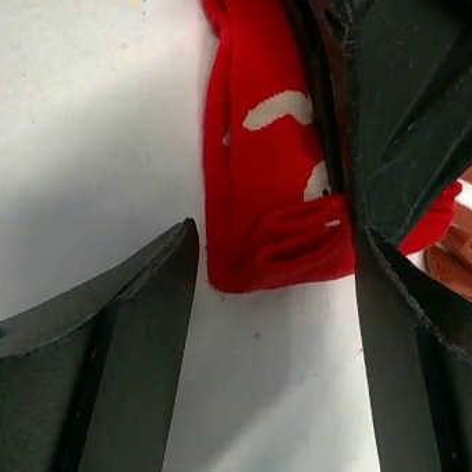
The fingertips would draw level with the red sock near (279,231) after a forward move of 0.6 centimetres.
